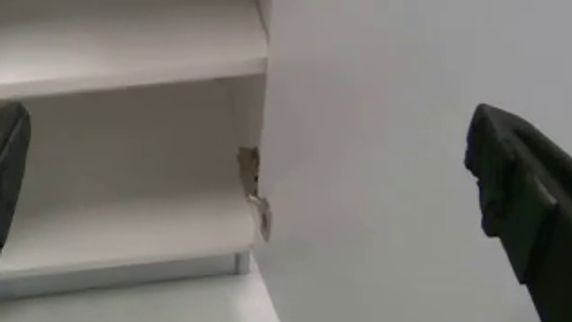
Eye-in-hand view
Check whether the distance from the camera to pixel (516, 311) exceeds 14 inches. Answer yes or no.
No
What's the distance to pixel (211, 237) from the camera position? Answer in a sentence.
I'd estimate 26.5 inches.
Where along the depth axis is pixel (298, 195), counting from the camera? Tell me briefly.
19.8 inches, roughly.
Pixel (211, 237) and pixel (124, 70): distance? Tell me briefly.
About 10.4 inches.
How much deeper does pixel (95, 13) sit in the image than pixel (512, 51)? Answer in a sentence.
It's 11.3 inches farther away.
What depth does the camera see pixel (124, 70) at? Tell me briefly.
About 18.4 inches.
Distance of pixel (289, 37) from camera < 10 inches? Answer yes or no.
No
